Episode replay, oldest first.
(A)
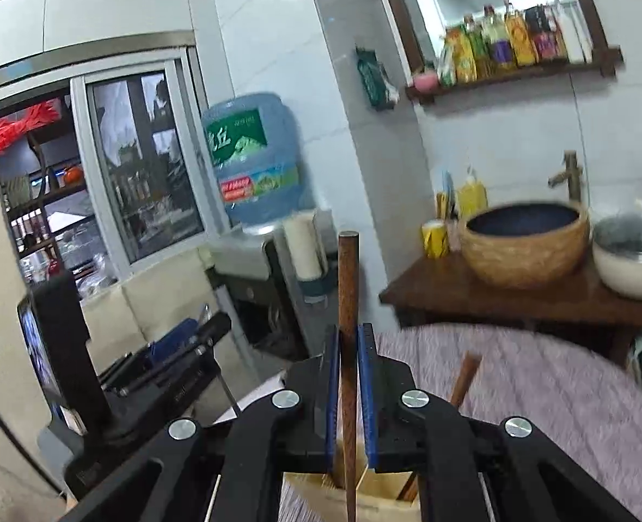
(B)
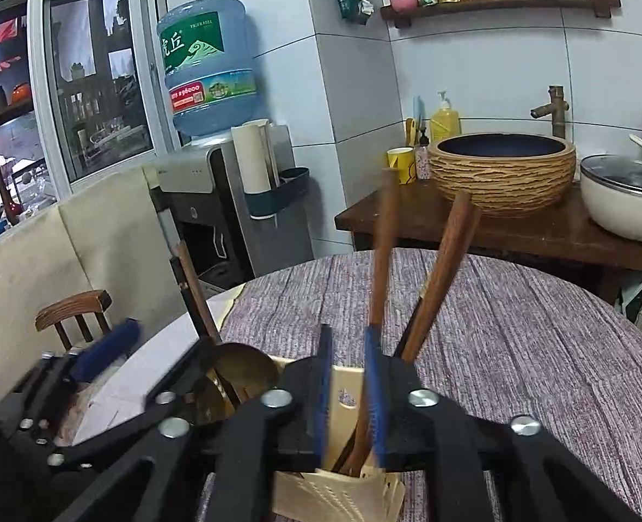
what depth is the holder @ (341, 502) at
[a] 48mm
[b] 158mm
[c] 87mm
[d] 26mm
[b] 158mm

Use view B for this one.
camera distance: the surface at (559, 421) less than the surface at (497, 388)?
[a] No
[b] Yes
[b] Yes

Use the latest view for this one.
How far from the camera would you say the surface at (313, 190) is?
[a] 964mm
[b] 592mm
[a] 964mm

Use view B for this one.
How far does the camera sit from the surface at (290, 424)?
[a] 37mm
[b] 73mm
[b] 73mm

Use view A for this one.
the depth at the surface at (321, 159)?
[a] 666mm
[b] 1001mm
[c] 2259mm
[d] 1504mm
[b] 1001mm

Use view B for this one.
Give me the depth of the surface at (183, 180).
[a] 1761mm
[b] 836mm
[b] 836mm

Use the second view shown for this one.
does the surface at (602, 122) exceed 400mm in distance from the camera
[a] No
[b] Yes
[b] Yes

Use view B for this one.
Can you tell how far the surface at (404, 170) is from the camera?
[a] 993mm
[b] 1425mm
[a] 993mm

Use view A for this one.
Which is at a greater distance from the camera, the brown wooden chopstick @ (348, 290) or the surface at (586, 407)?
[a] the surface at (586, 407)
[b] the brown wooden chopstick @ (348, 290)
[a] the surface at (586, 407)

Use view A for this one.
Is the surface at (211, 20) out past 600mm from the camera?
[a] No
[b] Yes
[b] Yes

